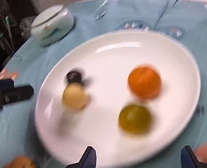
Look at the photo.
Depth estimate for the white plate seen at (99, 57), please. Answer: The camera is 31.3 centimetres from the white plate seen at (99, 57).
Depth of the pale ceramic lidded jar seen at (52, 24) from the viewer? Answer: It's roughly 41.5 centimetres from the lens.
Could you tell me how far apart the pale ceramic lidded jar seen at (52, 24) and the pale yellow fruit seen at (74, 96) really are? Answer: That's roughly 28.4 centimetres.
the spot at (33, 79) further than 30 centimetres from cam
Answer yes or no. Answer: yes
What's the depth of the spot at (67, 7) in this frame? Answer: Roughly 66.2 centimetres from the viewpoint.
